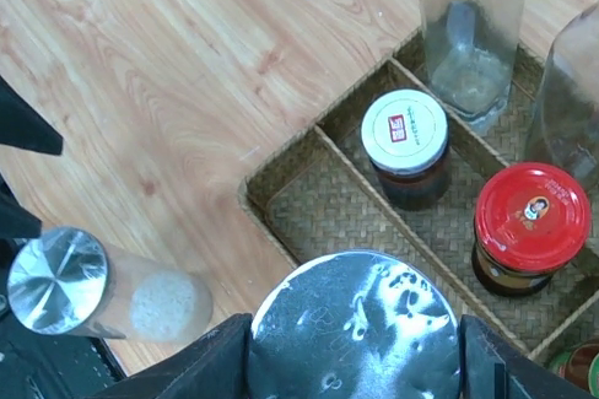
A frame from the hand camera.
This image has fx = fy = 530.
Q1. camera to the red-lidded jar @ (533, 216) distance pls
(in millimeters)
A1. 305 mm

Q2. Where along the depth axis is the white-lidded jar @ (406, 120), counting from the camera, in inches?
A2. 14.7 in

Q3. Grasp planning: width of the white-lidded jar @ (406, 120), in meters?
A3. 0.056 m

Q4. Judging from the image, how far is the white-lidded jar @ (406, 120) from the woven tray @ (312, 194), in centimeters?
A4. 13.7 cm

